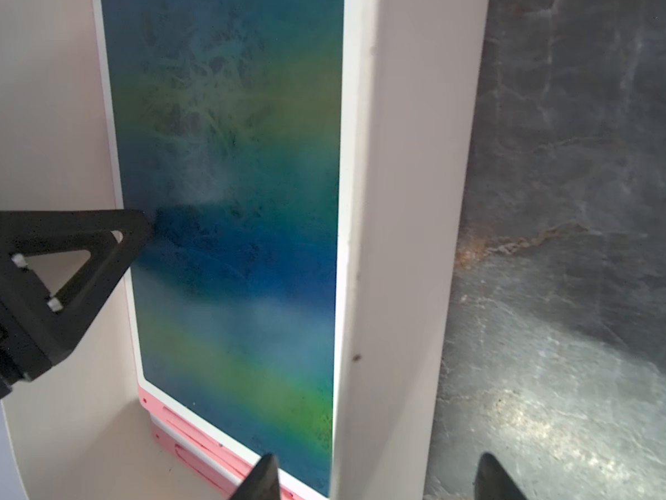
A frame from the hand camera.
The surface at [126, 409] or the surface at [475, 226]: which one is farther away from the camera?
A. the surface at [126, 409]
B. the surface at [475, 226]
A

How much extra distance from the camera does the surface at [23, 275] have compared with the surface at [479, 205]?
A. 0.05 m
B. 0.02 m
A

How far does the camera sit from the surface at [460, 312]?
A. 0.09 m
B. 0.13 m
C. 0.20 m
B

